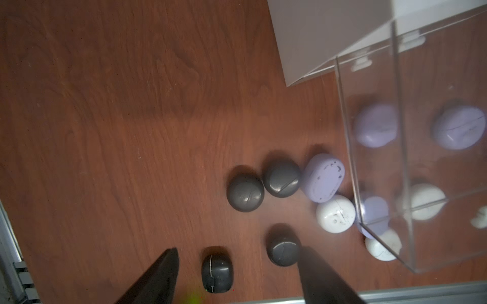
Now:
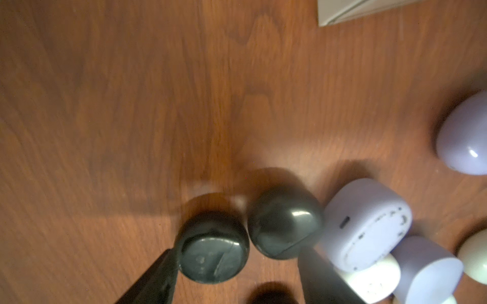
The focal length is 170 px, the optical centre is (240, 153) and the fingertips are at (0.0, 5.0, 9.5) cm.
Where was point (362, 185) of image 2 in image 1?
[319, 155]
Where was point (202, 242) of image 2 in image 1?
[239, 185]
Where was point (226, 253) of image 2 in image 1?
[252, 190]
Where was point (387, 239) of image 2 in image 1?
[333, 180]
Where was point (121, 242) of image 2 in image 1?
[198, 193]
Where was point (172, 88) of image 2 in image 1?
[227, 116]
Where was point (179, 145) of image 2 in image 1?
[229, 140]
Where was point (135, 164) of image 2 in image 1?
[209, 150]
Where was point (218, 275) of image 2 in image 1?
[248, 204]
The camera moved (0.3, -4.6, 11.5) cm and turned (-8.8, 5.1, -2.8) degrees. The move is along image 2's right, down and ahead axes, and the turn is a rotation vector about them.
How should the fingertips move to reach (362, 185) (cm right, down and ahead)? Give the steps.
Match in image 1: (319, 155)
Lens distortion: small
Corrected for the turn = (319, 155) rotated by (8.8, -5.1, 2.8) degrees = (302, 133)
Shift in x = 302 − 362 = -60 px
Pixels from centre = 302 − 240 = 62 px
Depth = (focal length × move right − pixels from centre × move ahead) / shift = (170 × 0.3 − 62 × 11.5) / (-60) = (51 − 713) / (-60) = -662 / (-60) = 11.0 cm
Right of the camera ≈ 7.9 cm
Down from the camera ≈ 1.9 cm
Offset = (right, down, depth) − fingertips = (7.9, 1.9, 11.0) − (0.0, 5.0, 9.5) = (7.9, -3.1, 1.5) cm
Is that point where the fingertips would close? no
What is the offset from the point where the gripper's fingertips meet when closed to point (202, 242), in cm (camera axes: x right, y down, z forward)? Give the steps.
Match in image 1: (239, 185)
Lens distortion: small
Corrected for the turn = (239, 185) rotated by (8.8, -5.1, 2.8) degrees = (223, 158)
Shift in y = 158 − 242 = -84 px
Pixels from centre = 158 − 153 = 5 px
Depth = (focal length × move down − pixels from centre × move ahead) / shift = (170 × (-4.6) − 5 × 11.5) / (-84) = (-782 − 57.5) / (-84) = -839.5 / (-84) = 10.0 cm
Right of the camera ≈ -2.2 cm
Down from the camera ≈ 4.9 cm
Offset = (right, down, depth) − fingertips = (-2.2, 4.9, 10.0) − (0.0, 5.0, 9.5) = (-2.2, -0.1, 0.5) cm
Is that point where the fingertips would close? maybe
